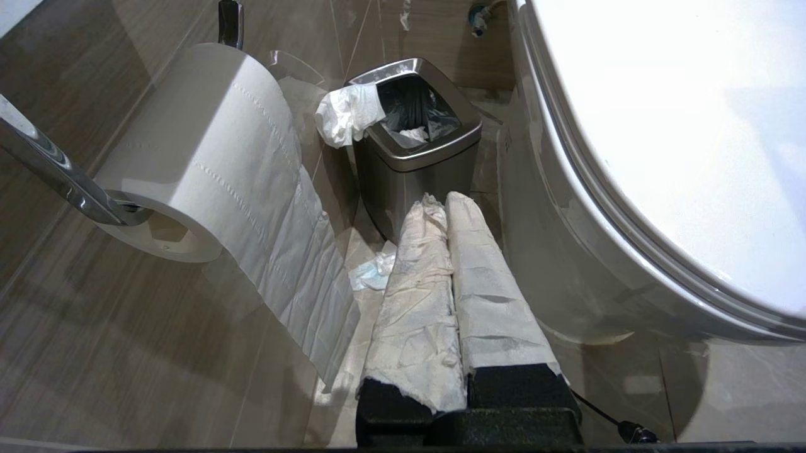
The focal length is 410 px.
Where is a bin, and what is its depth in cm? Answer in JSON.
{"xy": [407, 167], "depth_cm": 61.9}
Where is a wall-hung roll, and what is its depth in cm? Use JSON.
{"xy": [203, 164], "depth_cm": 16.6}
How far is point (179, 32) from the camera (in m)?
0.276
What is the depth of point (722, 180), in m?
0.370
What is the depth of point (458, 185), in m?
0.717
